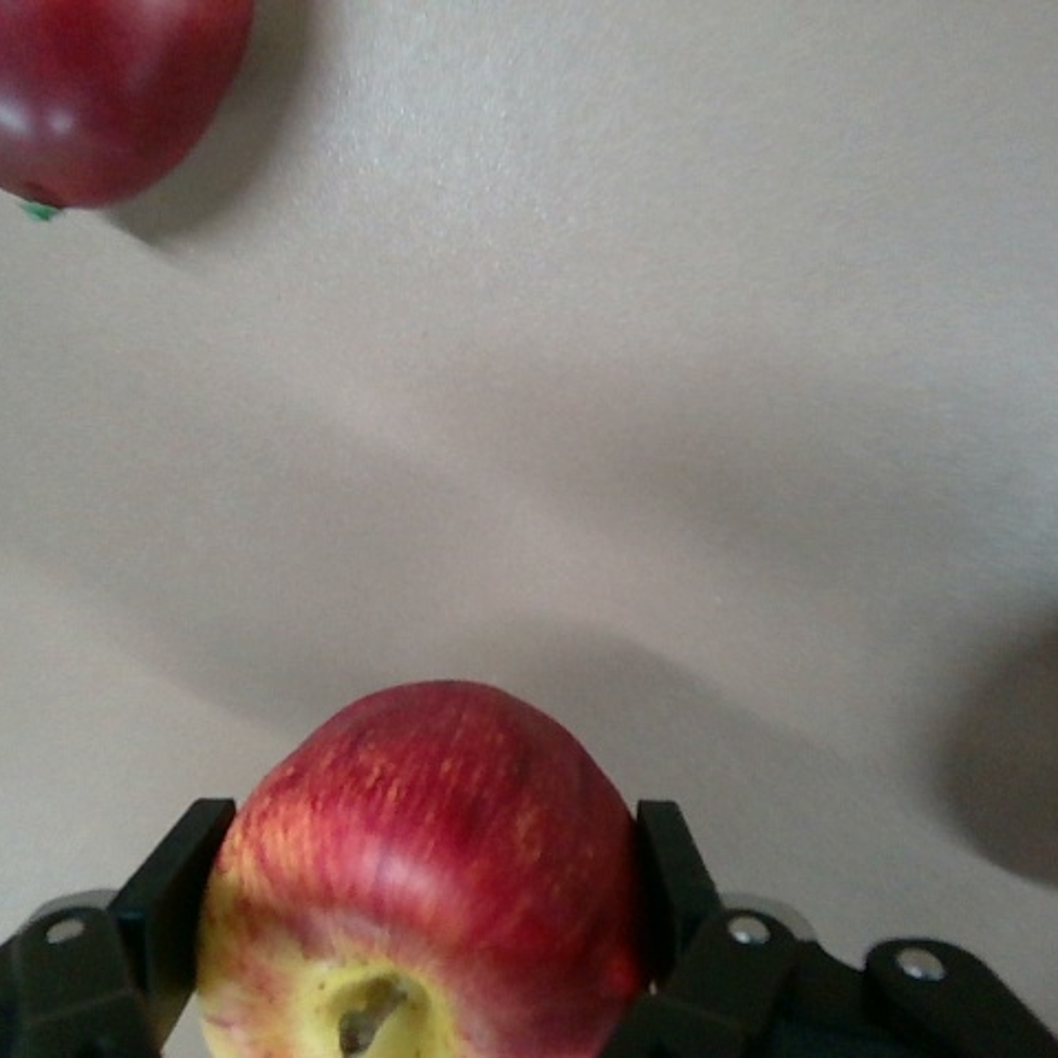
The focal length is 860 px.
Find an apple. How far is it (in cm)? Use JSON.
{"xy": [424, 891], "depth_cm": 11.0}
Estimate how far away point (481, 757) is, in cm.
12.2
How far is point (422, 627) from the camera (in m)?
0.233
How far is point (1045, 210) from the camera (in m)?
0.180
